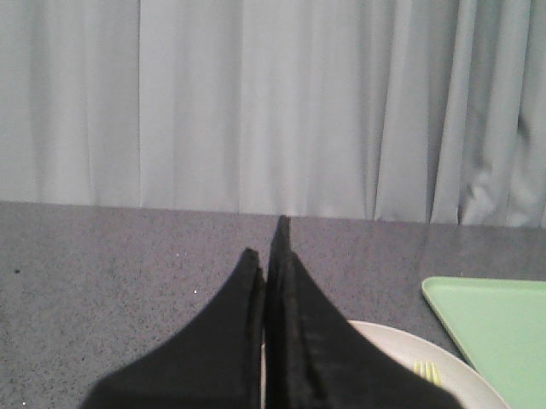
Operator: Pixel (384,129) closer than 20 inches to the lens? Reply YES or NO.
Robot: NO
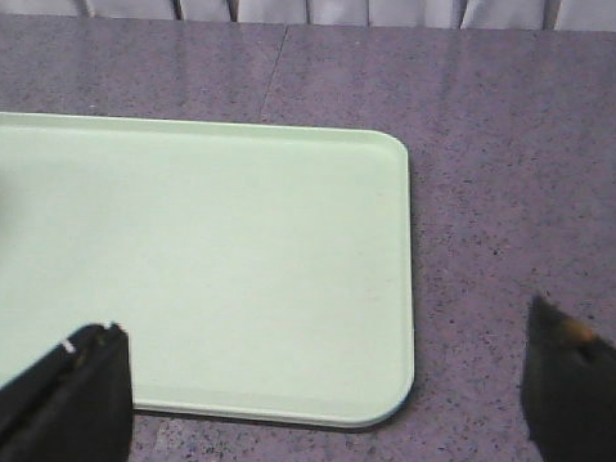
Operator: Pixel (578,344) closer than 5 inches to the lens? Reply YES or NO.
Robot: YES
